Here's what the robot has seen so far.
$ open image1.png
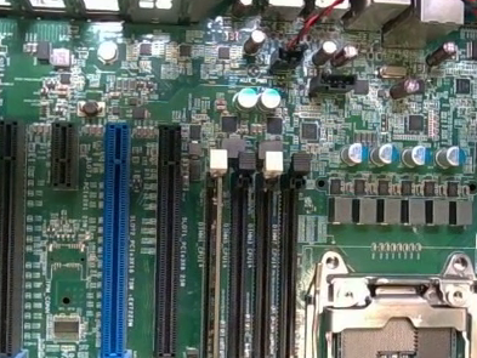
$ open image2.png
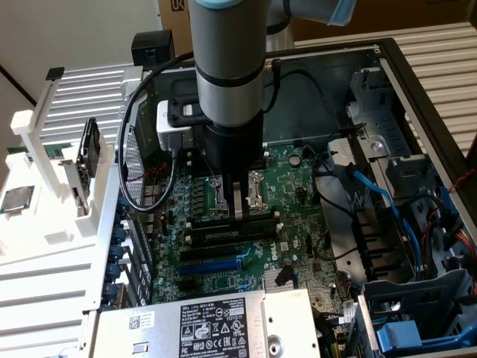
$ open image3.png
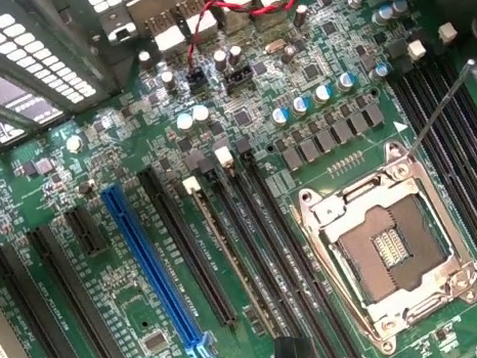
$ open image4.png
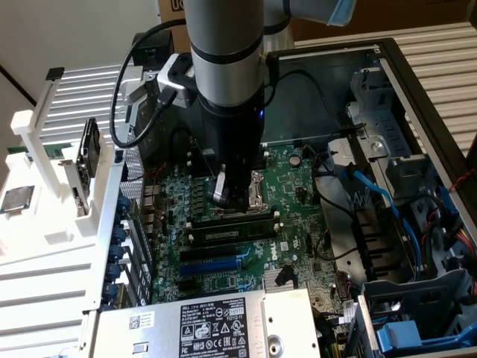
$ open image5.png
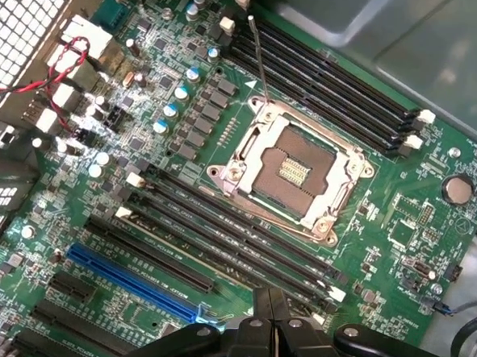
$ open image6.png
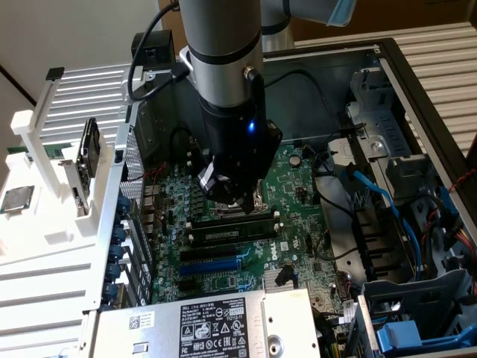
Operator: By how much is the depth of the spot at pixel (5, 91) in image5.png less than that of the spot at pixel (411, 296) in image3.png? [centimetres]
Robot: 10.6 cm
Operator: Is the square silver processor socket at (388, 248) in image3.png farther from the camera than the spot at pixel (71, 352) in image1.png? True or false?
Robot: true
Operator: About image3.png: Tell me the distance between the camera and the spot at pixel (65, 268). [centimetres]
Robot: 20.8 cm
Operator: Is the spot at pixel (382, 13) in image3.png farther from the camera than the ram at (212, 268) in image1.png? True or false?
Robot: true
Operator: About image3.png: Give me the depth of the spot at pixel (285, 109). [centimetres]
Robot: 21.7 cm
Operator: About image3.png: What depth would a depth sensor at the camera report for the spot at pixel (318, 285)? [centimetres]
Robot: 21.3 cm
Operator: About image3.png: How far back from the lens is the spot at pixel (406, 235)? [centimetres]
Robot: 21.8 cm
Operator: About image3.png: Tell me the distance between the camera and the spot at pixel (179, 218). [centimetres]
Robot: 20.9 cm
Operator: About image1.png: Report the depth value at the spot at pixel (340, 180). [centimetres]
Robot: 20.6 cm
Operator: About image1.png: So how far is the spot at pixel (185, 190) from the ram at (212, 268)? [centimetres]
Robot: 3.4 cm
